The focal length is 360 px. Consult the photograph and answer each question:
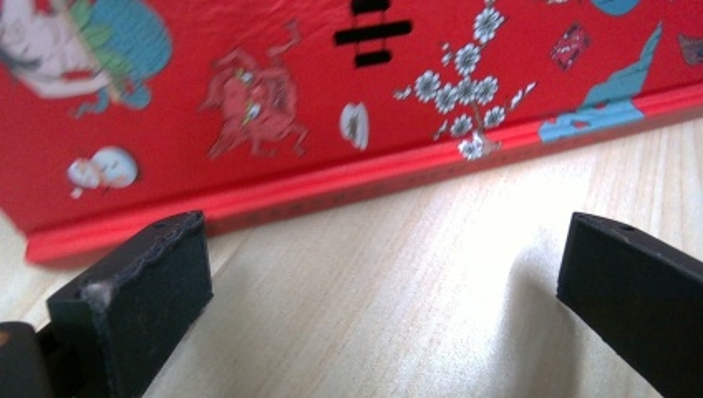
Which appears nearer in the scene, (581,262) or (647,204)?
(581,262)

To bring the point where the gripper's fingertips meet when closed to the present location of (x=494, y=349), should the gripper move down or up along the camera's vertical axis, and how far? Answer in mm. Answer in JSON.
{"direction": "down", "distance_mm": 31}

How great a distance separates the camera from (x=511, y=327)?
92 millimetres

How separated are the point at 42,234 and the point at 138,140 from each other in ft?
0.109

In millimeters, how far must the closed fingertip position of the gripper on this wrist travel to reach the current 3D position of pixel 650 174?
88

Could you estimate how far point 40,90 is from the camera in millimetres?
66

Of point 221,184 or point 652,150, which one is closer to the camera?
point 221,184

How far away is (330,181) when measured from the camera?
0.091 meters

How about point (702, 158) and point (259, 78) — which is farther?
point (702, 158)

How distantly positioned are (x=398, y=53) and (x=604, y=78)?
69 mm

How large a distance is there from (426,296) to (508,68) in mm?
62

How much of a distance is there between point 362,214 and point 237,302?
41mm

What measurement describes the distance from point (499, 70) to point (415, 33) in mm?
26

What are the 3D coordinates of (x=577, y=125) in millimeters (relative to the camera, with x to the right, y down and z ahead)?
(67, -22, 105)

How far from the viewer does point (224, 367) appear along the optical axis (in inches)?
3.42

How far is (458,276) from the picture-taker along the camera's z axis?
3.86 inches

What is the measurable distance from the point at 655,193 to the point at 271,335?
0.123m

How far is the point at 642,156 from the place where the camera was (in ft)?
0.359

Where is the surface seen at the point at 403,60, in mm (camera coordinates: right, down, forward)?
(12, -31, 82)

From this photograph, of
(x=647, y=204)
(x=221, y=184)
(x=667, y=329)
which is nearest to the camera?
(x=667, y=329)

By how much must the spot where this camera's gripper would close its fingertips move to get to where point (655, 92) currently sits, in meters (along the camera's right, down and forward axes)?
(0.088, -0.041, 0.002)

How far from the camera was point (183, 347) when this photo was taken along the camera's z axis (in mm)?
89

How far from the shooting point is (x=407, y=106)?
0.089 m

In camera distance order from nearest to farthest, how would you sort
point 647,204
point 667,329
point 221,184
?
1. point 667,329
2. point 221,184
3. point 647,204

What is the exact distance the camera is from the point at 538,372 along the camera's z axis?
0.087 meters

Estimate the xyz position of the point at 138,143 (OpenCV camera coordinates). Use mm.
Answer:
(-45, -12, 75)

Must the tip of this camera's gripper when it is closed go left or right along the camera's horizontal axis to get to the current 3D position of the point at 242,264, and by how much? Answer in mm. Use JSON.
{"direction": "left", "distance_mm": 40}
